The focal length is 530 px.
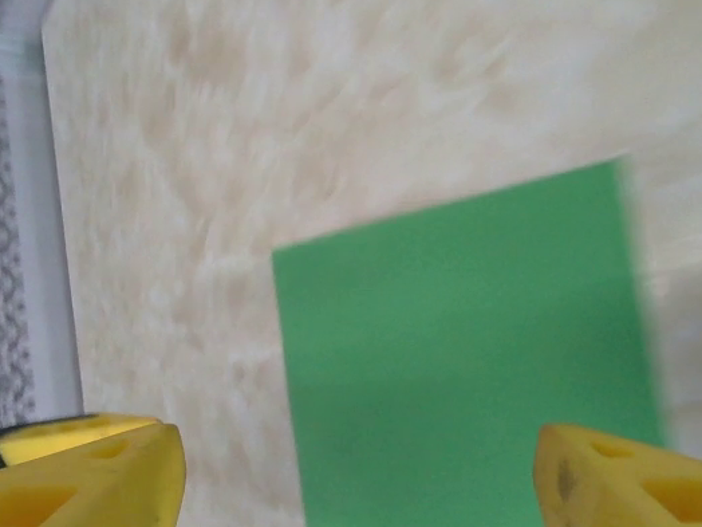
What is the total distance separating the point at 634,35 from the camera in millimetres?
155

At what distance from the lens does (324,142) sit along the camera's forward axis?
26.4 cm

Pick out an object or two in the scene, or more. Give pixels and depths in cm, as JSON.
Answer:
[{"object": "green sheet", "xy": [464, 368], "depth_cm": 21.0}]

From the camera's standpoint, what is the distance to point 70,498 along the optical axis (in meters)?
0.07

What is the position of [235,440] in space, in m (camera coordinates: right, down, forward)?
(-0.076, 0.117, 0.350)

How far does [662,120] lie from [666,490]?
11.9 centimetres

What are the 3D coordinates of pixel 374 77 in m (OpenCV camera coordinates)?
(0.011, -0.084, 0.236)

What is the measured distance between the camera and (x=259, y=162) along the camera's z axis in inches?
12.15

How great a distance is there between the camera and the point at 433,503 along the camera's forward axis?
22.7 cm

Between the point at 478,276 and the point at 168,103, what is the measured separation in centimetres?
29.7

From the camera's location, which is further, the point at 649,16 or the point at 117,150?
the point at 117,150

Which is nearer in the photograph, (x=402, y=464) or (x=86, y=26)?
(x=402, y=464)

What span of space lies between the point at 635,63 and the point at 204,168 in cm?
27.6

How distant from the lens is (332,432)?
0.28m

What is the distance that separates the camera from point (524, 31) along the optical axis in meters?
0.18

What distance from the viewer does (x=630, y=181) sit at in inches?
6.27

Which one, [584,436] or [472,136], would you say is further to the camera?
[472,136]

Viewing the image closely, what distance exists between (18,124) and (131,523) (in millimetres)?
756
